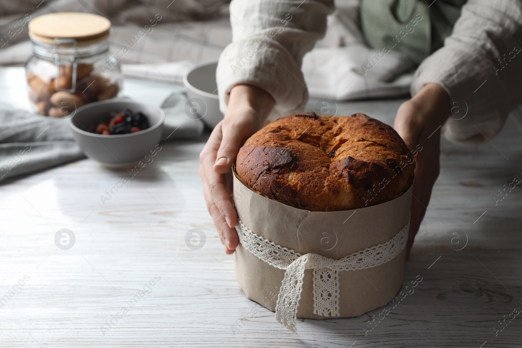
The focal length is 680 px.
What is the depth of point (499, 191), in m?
0.845
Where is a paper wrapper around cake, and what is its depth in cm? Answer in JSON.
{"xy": [322, 243], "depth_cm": 61.5}
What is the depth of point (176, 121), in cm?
95.5
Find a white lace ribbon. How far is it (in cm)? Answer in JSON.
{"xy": [320, 271], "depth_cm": 62.6}
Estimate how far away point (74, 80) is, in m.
0.940
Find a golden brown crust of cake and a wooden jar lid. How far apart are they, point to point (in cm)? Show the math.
Golden brown crust of cake: at (327, 162), depth ≈ 62.6 cm
Wooden jar lid: at (69, 27), depth ≈ 94.9 cm
Difference in the image plane ≈ 38.2 cm
Depth difference = 94.9 - 62.6 = 32.3 cm
Straight-line distance = sqrt(difference in the image plane^2 + depth difference^2) = sqrt(38.2^2 + 32.3^2) = 50.0 cm
